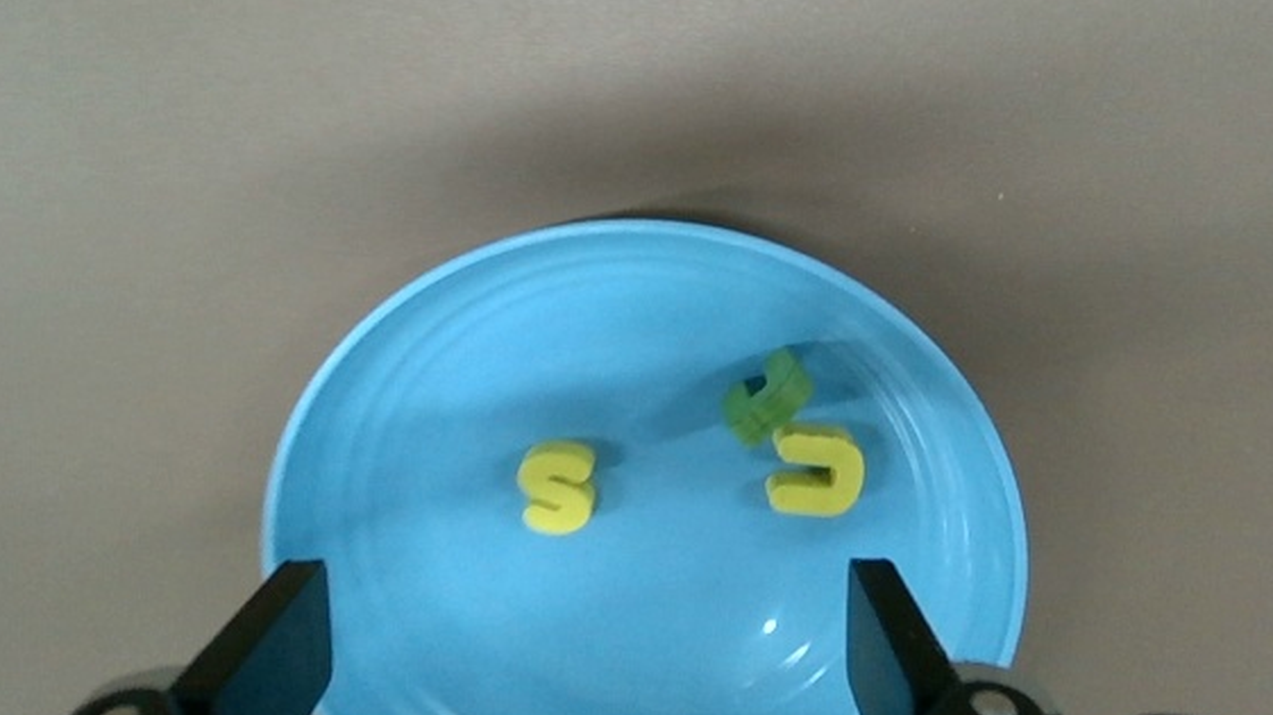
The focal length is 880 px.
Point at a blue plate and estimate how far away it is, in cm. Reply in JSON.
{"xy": [668, 638], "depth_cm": 25.1}
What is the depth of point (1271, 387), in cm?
23.1
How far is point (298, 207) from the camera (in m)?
0.230
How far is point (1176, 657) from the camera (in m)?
0.253
